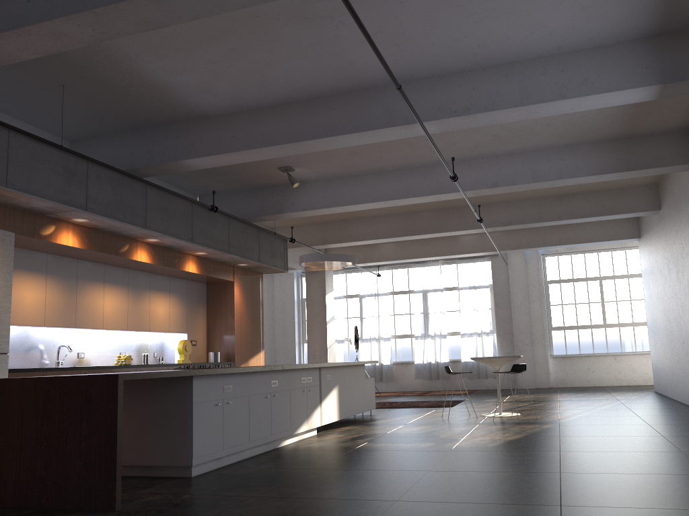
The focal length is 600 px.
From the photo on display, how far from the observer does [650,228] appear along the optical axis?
1213 cm

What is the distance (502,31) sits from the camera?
5.56m

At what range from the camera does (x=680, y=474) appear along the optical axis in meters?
4.62

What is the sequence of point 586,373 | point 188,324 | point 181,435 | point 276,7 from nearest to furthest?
point 276,7 < point 181,435 < point 188,324 < point 586,373

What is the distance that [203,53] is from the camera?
5.73m

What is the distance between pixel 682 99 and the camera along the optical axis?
728 centimetres

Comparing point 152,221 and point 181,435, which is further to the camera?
point 152,221

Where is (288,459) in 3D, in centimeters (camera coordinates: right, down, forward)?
(-83, 194, 612)

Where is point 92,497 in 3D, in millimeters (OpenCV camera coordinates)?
(-1990, 1629, 4279)

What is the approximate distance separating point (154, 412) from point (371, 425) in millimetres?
4123

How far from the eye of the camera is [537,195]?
1147cm

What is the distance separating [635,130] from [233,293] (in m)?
6.84

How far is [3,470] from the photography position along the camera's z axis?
4.55 m

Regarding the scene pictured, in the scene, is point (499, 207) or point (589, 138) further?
point (499, 207)

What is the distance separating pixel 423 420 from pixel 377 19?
20.1ft

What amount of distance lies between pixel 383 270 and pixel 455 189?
919cm

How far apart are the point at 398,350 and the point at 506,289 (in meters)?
3.67

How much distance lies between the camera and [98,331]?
8.30 meters

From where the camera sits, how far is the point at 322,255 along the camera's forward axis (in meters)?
10.0

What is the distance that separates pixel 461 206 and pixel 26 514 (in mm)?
9426

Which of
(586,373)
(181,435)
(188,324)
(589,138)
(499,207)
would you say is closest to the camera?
(181,435)

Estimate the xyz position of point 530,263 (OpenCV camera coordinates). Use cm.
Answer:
(458, -23, 1697)

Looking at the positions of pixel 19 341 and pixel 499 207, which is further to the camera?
pixel 499 207
